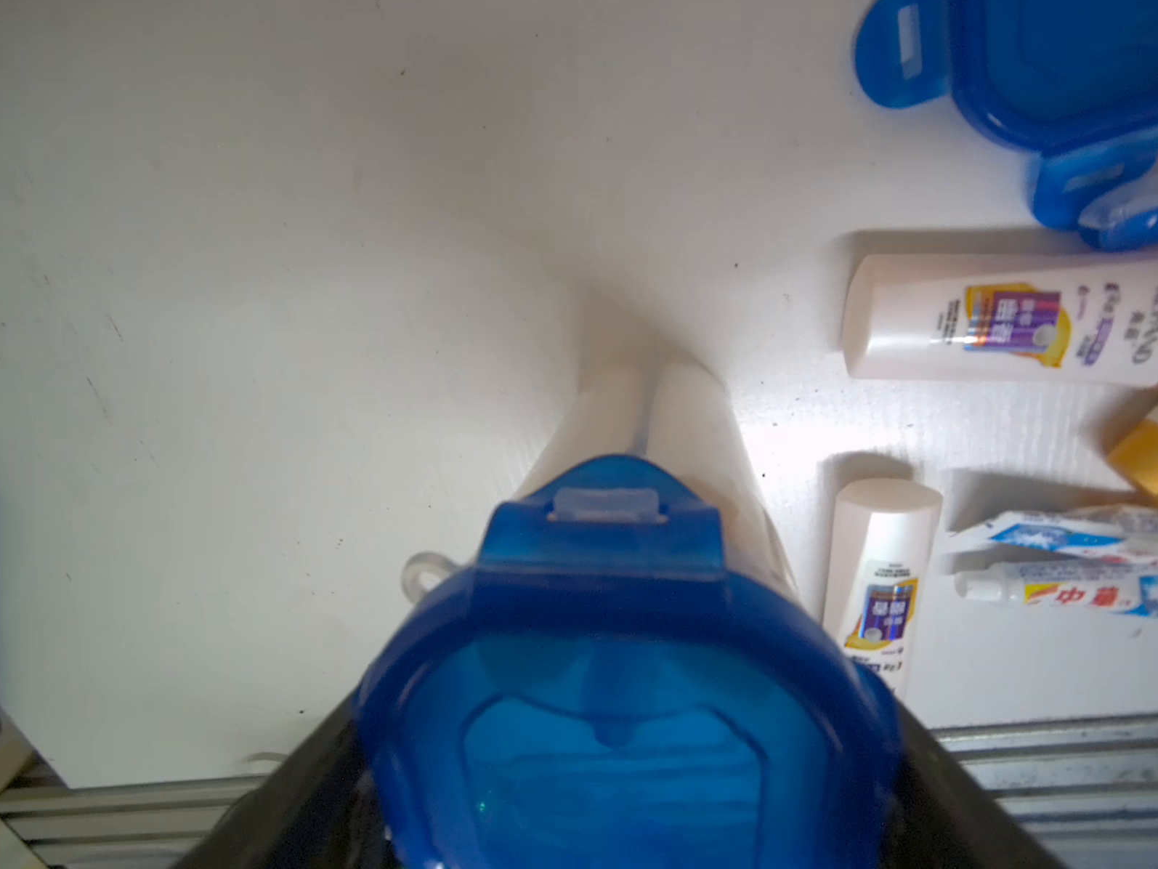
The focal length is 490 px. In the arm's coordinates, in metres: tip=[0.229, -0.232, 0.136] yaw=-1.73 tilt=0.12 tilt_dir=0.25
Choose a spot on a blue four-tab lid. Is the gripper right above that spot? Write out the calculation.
Blue four-tab lid: at (1068, 74)
Spot straight below the gripper: (622, 707)
Error right in the picture ≈ 0.127 m
Error up in the picture ≈ 0.123 m
Picture right, in the arm's axes = (cos(yaw), sin(yaw)) = (cos(-1.73), sin(-1.73)) = (-0.159, -0.987)
Picture up, in the arm's axes = (-sin(yaw), cos(yaw)) = (0.987, -0.159)
Move = error right × picture right + error up × picture up = 0.127 × (-0.159, -0.987) + 0.123 × (0.987, -0.159) = (0.101, -0.145) m
Target = tip + move = (0.229, -0.232) + (0.101, -0.145) = (0.330, -0.377) m
Distance to move = √(0.101² + (-0.145)²) = 0.177 m
Lined up (within 0.02 m)? 0.177 ≥ 0.02, so no
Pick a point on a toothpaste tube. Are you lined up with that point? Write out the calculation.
Toothpaste tube: at (1116, 534)
Spot straight below the gripper: (622, 707)
Error right in the picture ≈ 0.188 m
Error up in the picture ≈ -0.022 m (measured in the arm's xy plane; from this camera angle, the point appears above the landing spot)
Picture right, in the arm's axes = (cos(yaw), sin(yaw)) = (cos(-1.73), sin(-1.73)) = (-0.159, -0.987)
Picture up, in the arm's axes = (-sin(yaw), cos(yaw)) = (0.987, -0.159)
Move = error right × picture right + error up × picture up = 0.188 × (-0.159, -0.987) + (-0.022) × (0.987, -0.159) = (-0.052, -0.182) m
Target = tip + move = (0.229, -0.232) + (-0.052, -0.182) = (0.177, -0.414) m
Distance to move = √((-0.052)² + (-0.182)²) = 0.189 m
Lined up (within 0.02 m)? 0.189 ≥ 0.02, so no
